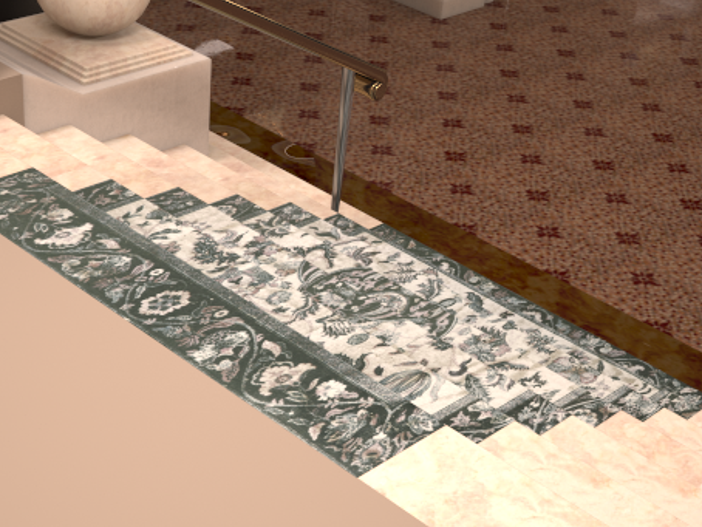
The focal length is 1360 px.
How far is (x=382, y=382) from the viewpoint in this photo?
3845mm

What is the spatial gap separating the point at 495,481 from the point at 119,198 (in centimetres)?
193

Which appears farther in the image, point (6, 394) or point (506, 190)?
point (506, 190)

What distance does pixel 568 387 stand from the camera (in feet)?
14.3

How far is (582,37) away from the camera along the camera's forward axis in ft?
28.8

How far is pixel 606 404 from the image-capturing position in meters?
4.28

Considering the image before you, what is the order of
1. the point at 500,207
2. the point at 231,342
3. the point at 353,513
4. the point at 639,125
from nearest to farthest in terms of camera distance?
the point at 353,513, the point at 231,342, the point at 500,207, the point at 639,125

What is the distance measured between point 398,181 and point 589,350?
1.99 meters

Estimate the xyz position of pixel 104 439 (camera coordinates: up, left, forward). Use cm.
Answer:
(-43, 60, 329)

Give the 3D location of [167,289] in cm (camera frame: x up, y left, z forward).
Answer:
(-8, 53, 391)

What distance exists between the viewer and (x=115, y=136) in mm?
5609

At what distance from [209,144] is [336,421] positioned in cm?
306

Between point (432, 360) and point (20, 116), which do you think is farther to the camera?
point (20, 116)

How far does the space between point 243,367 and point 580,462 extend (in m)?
0.93

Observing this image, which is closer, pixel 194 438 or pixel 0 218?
pixel 194 438

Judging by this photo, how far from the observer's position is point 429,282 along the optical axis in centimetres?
509

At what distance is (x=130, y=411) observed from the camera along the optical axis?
3.40m

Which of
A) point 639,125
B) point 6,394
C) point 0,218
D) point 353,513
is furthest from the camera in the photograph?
point 639,125

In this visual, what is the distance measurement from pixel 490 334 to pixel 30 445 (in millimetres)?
2019

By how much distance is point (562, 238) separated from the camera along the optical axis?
643 cm

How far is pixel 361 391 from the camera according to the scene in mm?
3558

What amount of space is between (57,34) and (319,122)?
6.16ft

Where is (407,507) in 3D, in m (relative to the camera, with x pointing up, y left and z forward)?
(-0.57, -0.13, 3.17)
